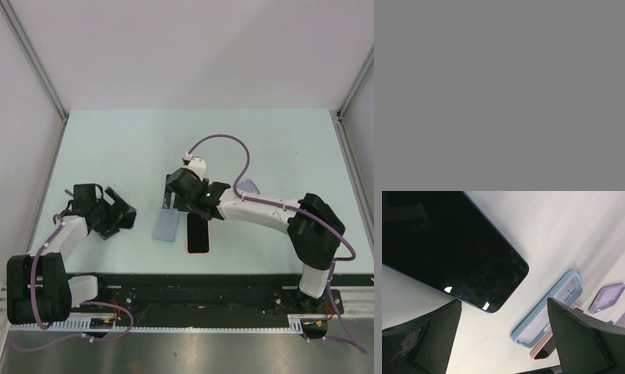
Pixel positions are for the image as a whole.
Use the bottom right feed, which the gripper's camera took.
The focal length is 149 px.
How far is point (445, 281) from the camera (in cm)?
12.1
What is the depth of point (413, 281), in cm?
11.6
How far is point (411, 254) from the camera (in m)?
0.099
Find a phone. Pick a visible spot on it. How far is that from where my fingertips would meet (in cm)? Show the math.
Where the fingertips would meet: pixel (502, 301), depth ≈ 14.9 cm
Phone: pixel (450, 248), depth ≈ 11.1 cm
Forward = object depth − fingertip depth = 11.1 − 14.9 = -3.8 cm
Right of the fingertips ≈ -3.9 cm
Down from the fingertips ≈ -4.4 cm
Straight-line distance = √(forward² + right² + down²) = √((-3.8)² + (-3.9)² + (-4.4)²) = 7.0 cm
